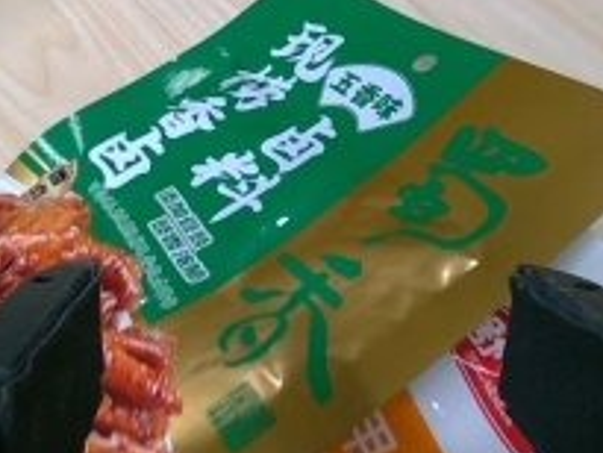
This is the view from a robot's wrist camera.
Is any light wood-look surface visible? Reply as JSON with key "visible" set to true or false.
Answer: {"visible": true}
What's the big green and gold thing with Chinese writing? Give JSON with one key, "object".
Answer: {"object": "spice pouch"}
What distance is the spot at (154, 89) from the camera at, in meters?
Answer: 0.237
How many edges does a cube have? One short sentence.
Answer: A cube has 12 edges.
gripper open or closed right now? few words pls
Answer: Open, fingers wide apart
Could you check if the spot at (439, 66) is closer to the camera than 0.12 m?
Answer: nope
